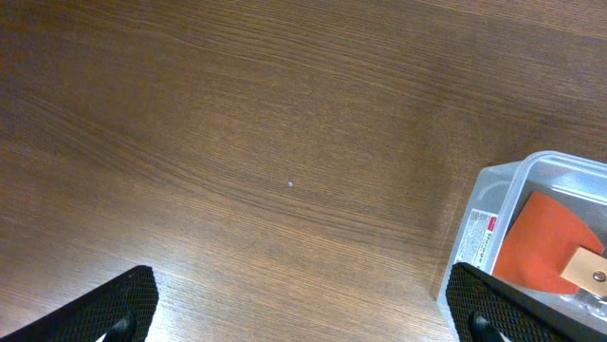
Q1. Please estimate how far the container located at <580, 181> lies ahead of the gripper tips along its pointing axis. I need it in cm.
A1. 19.4

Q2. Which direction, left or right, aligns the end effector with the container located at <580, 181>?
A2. right

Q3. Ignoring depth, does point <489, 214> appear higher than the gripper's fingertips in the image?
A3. yes

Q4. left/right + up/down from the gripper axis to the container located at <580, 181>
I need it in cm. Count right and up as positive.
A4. (27.1, -6.8)

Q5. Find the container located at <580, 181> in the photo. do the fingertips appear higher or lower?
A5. lower

